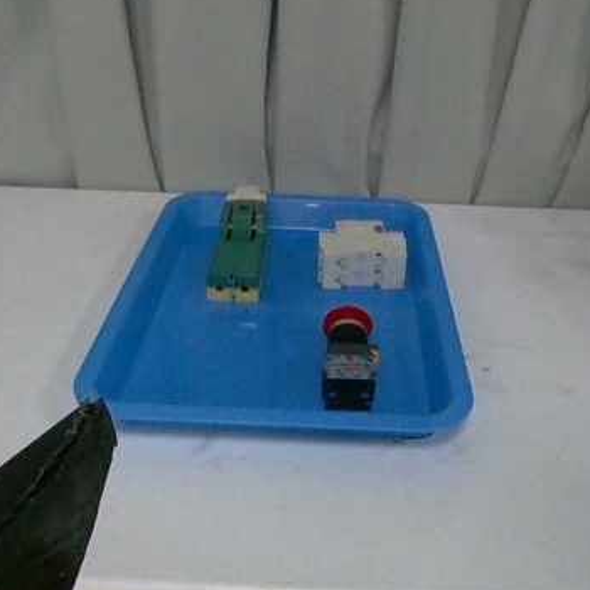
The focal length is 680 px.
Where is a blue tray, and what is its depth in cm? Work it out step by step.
Location: (198, 361)
Opposite edges: (114, 303), (454, 321)
Size in pixels = √((454 − 114)² + (321 − 303)²) = 340 px
Physical size ≈ 26.2 cm
Depth = focal length × physical size ÷ size in pixels = 680 × 26.2 ÷ 340 = 52.4 cm
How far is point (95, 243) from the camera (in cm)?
66.2
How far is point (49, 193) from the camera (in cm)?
75.6
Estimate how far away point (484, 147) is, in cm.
71.4
